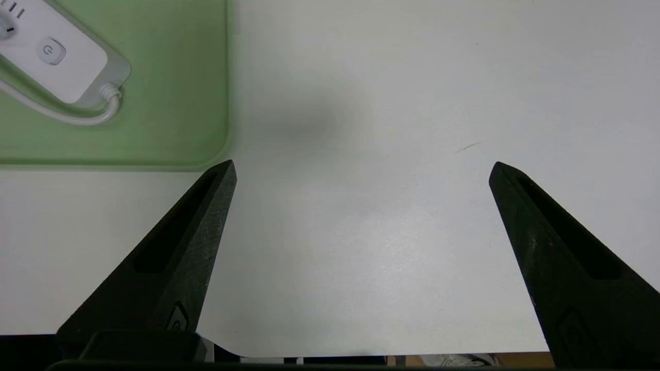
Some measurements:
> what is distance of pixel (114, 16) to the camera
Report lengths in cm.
roughly 26.3 cm
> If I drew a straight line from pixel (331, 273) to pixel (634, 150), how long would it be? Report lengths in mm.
roughly 290 mm
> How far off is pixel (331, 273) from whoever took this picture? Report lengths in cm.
roughly 29.2 cm
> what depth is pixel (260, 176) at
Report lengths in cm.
roughly 28.1 cm
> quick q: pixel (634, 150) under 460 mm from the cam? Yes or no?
yes
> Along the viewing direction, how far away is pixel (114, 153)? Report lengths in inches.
roughly 10.7 in
